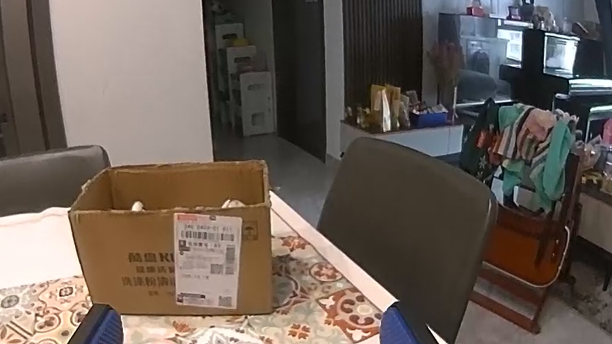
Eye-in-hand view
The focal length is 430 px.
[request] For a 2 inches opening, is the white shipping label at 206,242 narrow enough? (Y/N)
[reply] N
